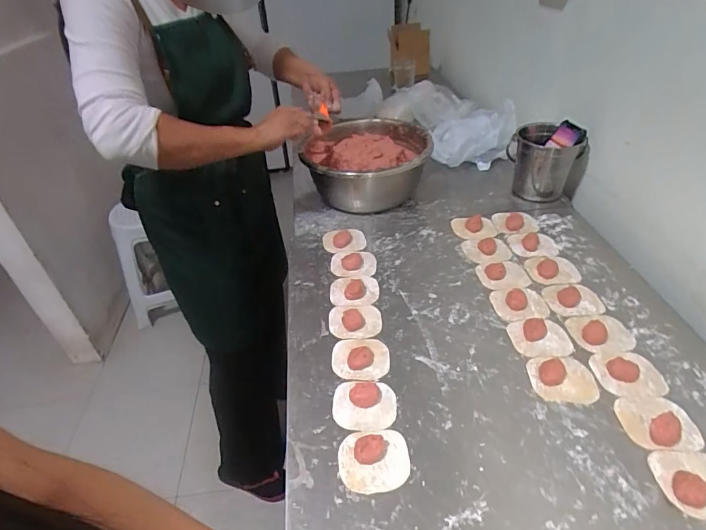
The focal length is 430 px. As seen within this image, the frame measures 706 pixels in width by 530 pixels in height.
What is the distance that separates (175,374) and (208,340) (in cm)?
84.6

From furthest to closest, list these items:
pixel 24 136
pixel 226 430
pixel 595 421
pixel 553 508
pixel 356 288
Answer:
pixel 24 136 > pixel 226 430 > pixel 356 288 > pixel 595 421 > pixel 553 508

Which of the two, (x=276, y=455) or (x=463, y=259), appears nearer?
(x=463, y=259)

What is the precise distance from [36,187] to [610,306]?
1761 mm

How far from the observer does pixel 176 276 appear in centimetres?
98.3

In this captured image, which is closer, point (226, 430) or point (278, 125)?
point (278, 125)

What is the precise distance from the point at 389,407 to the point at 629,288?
1.514 feet

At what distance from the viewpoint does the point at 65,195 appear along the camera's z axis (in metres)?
1.524

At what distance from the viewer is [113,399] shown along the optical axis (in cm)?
170.5

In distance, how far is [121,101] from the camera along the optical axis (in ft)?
2.122

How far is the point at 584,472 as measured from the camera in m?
0.490

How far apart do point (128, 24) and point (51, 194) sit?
106.6cm

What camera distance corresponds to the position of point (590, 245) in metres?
0.802

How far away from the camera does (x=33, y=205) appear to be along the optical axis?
1.553 m

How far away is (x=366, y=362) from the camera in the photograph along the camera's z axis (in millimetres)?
624

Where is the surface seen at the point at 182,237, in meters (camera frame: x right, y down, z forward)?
(-0.369, -0.059, 0.932)

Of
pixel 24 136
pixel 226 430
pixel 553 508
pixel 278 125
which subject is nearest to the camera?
pixel 553 508

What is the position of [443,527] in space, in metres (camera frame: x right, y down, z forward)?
(0.095, 0.277, 0.456)

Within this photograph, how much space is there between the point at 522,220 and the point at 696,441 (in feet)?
1.517

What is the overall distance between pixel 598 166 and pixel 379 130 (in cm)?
47.8

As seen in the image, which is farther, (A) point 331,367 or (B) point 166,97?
(B) point 166,97

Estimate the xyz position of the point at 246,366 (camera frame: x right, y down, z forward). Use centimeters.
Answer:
(-27.0, 25.6, 109.3)

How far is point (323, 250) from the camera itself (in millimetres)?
843
